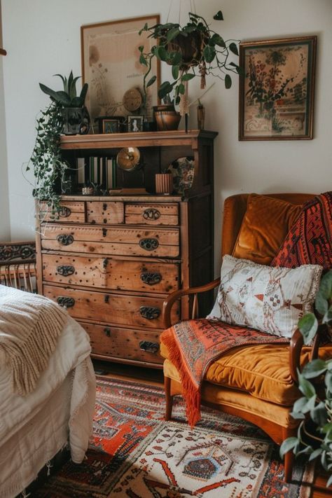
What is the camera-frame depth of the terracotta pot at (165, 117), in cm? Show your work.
Opposite edges: (153, 117), (180, 117)
Actual span across the line of sight ~ 16.3 cm
Span in the image = 180 - 153 = 27 px
Focal length ~ 540 px
Depth = focal length * actual span / span in the image = 540 * 16.3 / 27 = 326.0 cm
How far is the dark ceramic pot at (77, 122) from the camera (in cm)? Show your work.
Opposite edges: (61, 121), (90, 121)
Actual span across the line of sight ~ 18.7 cm
Span in the image = 90 - 61 = 29 px
Depth = focal length * actual span / span in the image = 540 * 18.7 / 29 = 348.2 cm
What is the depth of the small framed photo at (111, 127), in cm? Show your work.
Opposite edges: (102, 126), (119, 126)
Actual span across the line of sight ~ 11.1 cm
Span in the image = 119 - 102 = 17 px
Depth = focal length * actual span / span in the image = 540 * 11.1 / 17 = 352.6 cm
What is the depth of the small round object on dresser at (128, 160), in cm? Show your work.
Opposite edges: (129, 146), (129, 171)
Actual span across the line of sight ~ 16.0 cm
Span in the image = 171 - 146 = 25 px
Depth = focal length * actual span / span in the image = 540 * 16.0 / 25 = 345.6 cm
